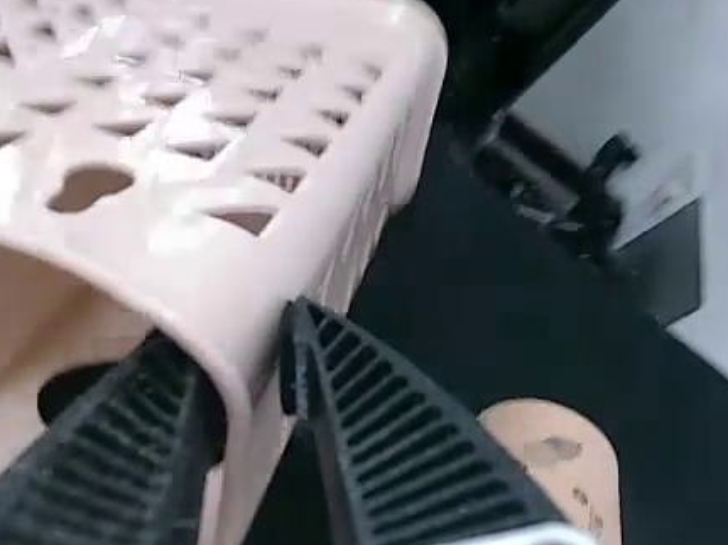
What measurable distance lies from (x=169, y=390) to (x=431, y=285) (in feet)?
0.759

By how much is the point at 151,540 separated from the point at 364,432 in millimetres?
30

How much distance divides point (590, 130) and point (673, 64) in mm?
210

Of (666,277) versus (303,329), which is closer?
(303,329)

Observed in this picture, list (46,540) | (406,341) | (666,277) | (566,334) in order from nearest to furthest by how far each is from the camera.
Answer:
(46,540) → (406,341) → (566,334) → (666,277)

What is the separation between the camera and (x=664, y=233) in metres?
1.324

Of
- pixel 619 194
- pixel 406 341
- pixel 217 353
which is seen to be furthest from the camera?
pixel 619 194

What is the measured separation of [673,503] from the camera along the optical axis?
33.7 cm

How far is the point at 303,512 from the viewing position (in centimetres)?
24.8

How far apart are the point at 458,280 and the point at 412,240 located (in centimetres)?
2.7

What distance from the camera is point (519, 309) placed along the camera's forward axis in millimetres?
354

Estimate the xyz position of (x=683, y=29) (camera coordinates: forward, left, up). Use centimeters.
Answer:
(143.8, -59.3, 45.3)

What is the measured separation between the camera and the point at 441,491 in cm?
9.3

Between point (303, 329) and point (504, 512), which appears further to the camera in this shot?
point (303, 329)

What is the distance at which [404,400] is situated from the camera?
4.27 inches

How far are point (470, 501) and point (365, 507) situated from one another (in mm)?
12

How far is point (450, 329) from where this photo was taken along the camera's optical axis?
0.324 m

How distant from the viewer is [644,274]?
130.4 centimetres

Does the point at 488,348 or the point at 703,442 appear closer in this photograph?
the point at 488,348

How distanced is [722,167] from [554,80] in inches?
17.34

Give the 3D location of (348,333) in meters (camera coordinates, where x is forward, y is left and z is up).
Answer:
(0.121, 0.002, -0.010)

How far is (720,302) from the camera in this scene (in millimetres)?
1081

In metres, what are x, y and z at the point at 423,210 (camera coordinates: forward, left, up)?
(0.357, -0.027, 0.029)
